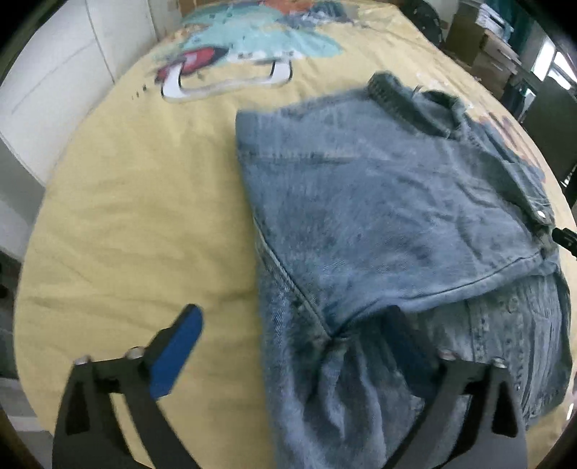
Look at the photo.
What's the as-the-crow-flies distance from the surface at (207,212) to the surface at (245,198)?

0.04 m

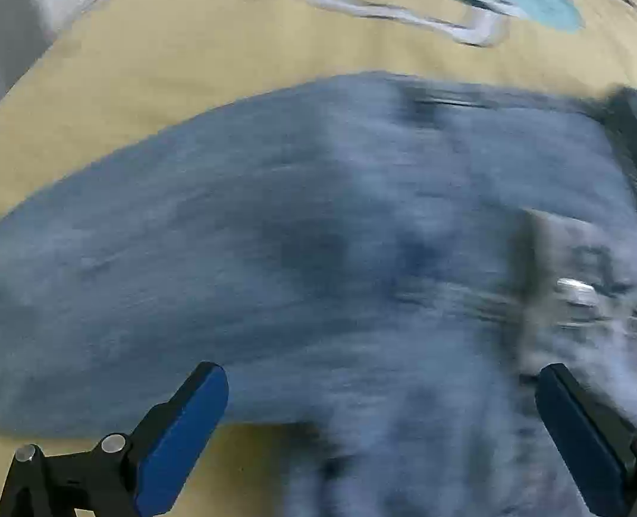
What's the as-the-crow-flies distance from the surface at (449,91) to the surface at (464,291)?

0.14 m

